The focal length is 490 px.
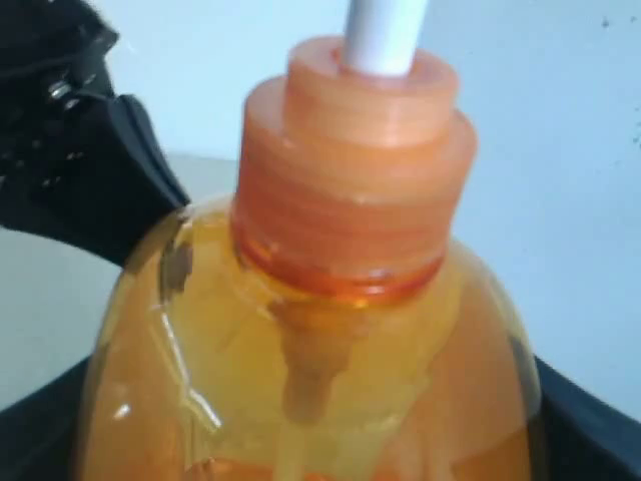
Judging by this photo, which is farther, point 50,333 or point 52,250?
point 52,250

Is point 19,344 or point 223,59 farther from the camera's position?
point 223,59

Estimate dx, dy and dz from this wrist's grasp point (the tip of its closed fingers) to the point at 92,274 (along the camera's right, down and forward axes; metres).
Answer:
(-0.249, 0.028, 0.429)

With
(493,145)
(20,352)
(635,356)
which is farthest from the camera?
(493,145)

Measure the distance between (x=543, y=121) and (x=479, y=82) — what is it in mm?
105

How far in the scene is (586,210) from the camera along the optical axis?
22.03 inches

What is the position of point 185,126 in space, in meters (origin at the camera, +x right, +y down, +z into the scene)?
(-0.194, -0.136, 0.722)

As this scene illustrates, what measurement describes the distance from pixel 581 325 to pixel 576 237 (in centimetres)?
9.9

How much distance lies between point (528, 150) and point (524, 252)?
0.125 m

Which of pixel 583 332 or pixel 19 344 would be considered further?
pixel 583 332

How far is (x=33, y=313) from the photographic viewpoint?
469 millimetres

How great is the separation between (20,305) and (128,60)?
0.354m

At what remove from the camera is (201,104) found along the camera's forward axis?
27.91 inches

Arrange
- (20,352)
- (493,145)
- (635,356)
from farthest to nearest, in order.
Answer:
(493,145) > (635,356) > (20,352)

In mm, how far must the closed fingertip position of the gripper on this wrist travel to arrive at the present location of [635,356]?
532

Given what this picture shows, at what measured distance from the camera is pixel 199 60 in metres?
0.680

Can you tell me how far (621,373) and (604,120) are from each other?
27.2 centimetres

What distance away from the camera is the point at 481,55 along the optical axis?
65.5cm

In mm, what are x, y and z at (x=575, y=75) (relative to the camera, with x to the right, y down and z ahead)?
(291, -164, 566)

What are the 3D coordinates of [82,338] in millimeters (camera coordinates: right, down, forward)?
(-220, 110, 463)

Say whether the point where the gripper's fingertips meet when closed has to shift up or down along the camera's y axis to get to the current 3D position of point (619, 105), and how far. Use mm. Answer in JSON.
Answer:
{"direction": "up", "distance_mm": 153}

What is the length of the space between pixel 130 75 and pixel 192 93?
0.083 meters

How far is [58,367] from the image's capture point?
1.399 ft

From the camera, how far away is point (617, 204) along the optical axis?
1.752 feet

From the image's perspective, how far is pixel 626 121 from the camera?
0.526 metres

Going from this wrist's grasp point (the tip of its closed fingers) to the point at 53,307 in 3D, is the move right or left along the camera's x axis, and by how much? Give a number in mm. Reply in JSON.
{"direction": "left", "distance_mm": 258}

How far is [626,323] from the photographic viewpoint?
0.527 m
